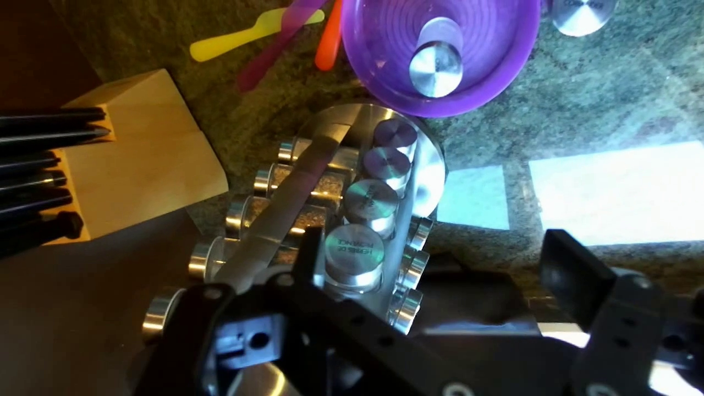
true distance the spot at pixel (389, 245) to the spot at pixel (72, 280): 41.7 cm
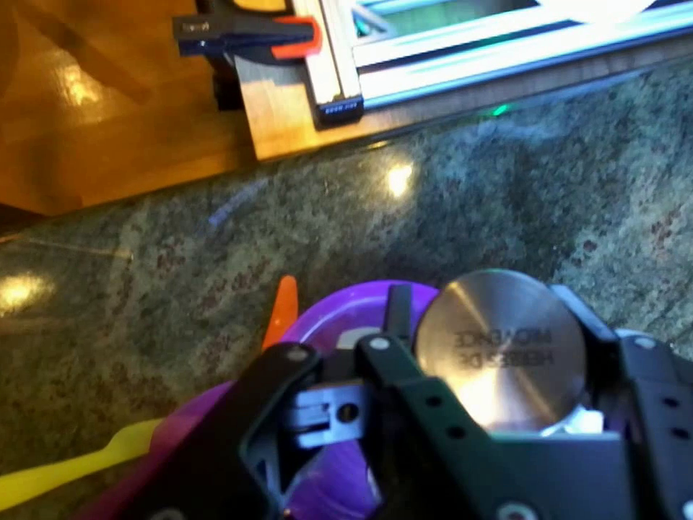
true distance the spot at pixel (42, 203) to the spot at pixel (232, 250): 114.1 cm
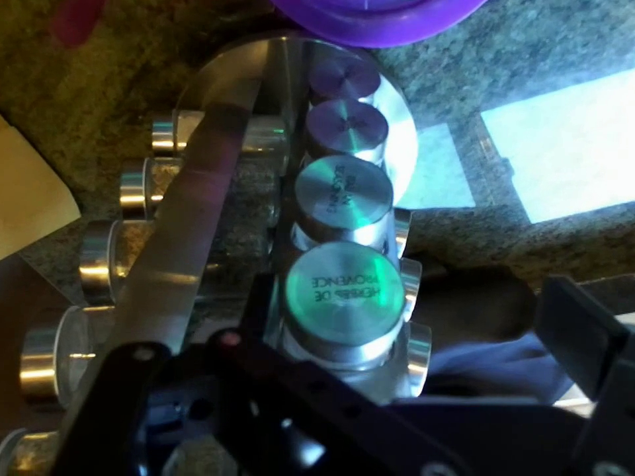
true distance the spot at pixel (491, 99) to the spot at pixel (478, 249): 16.7 cm
